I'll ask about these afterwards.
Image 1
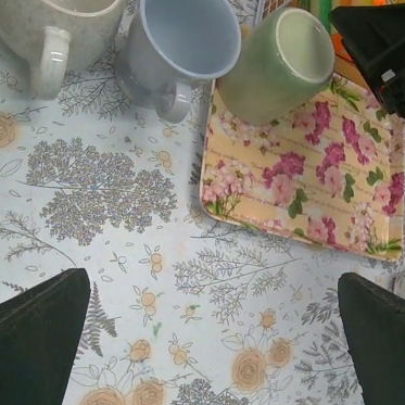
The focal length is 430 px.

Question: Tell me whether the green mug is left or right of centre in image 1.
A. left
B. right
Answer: B

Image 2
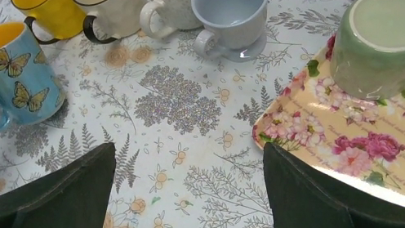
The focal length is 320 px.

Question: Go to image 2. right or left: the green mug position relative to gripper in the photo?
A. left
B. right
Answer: B

